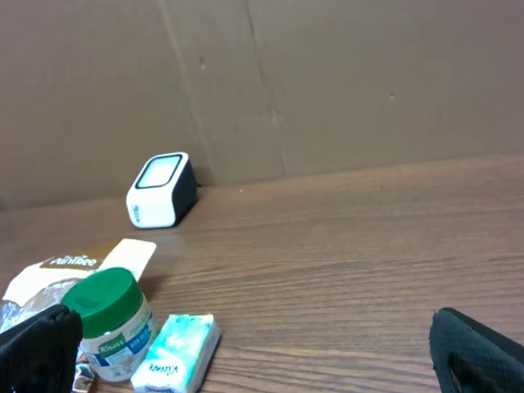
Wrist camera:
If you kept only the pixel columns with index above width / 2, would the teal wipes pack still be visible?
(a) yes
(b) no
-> b
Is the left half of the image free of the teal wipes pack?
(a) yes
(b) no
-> b
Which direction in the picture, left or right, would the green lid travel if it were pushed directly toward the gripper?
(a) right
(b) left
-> a
